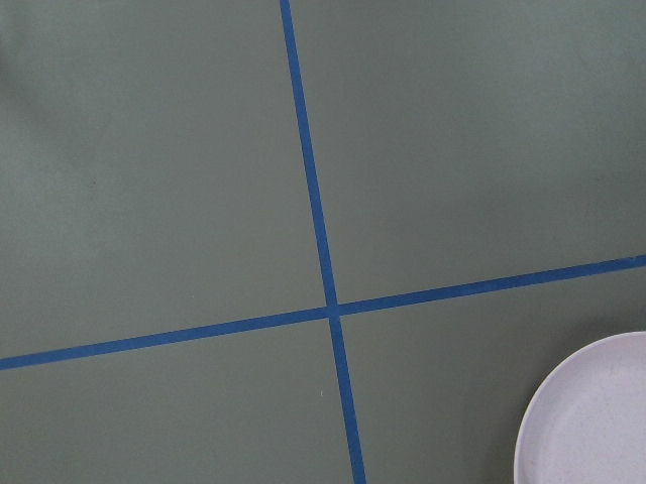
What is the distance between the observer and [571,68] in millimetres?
447

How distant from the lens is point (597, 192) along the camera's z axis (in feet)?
1.37

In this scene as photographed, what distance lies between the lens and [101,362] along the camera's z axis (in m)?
0.42

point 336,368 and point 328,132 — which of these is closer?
point 336,368

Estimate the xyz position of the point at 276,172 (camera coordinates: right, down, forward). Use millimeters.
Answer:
(-45, -69, 447)

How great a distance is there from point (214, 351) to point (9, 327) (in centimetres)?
19.6

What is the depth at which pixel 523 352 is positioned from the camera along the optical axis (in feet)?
1.29

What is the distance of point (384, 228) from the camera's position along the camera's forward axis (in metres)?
0.43

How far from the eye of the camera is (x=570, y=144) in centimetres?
43.0

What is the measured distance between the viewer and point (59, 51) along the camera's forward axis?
49.8cm

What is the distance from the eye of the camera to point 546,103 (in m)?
0.44

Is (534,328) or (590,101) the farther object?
(590,101)

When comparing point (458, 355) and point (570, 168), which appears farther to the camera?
point (570, 168)

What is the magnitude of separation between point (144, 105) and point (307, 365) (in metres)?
0.30

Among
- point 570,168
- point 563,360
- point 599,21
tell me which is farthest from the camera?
point 599,21

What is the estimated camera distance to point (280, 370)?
0.41 metres

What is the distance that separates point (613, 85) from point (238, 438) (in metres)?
0.47

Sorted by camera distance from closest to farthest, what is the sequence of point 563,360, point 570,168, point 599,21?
point 563,360 → point 570,168 → point 599,21

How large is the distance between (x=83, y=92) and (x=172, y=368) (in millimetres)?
299

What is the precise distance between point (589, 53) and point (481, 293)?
0.849 feet

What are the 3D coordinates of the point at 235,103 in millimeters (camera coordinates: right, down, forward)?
(-87, -141, 467)

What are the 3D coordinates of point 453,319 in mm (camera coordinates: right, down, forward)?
(112, 64, 404)

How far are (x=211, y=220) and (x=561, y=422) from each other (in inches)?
13.54
